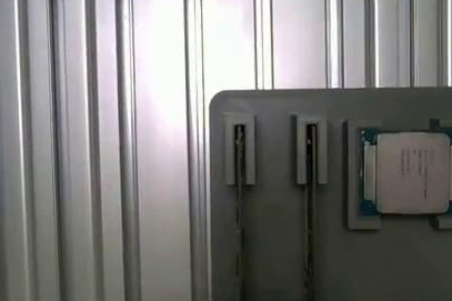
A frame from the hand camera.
To pick up the square silver processor chip, how wide is it across?
A: 0.027 meters
B: 0.038 meters
Answer: B: 0.038 meters
What distance is the square silver processor chip from the camera at?
A: 0.224 meters
B: 0.122 meters
Answer: A: 0.224 meters
